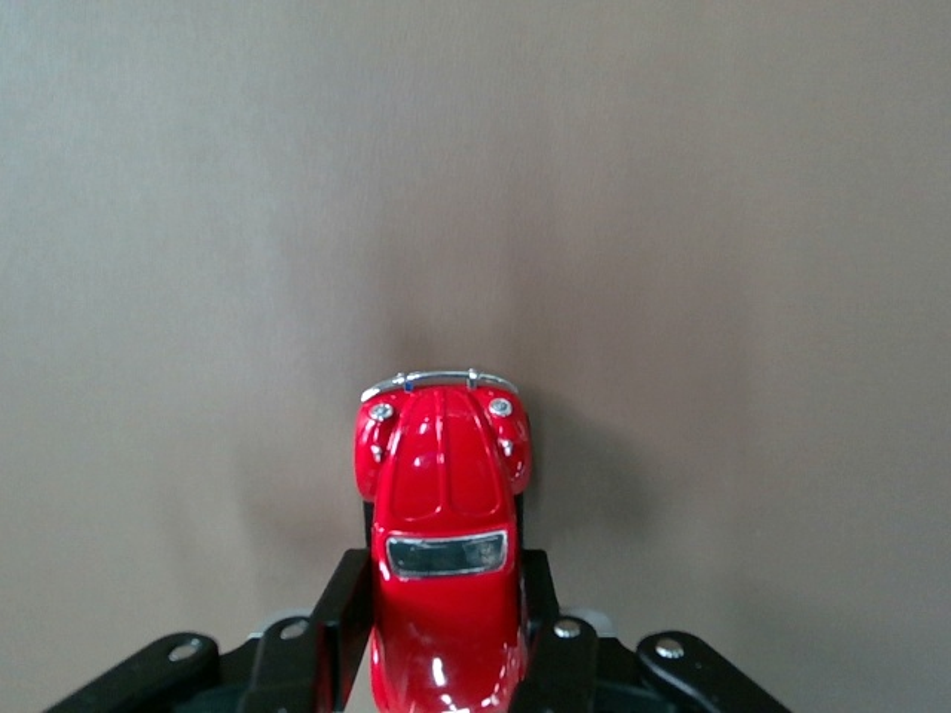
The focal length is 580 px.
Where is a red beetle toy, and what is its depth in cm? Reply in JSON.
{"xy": [443, 446], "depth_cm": 13.7}
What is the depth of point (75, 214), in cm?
14.4
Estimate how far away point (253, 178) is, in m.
0.146
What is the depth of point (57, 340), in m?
0.149
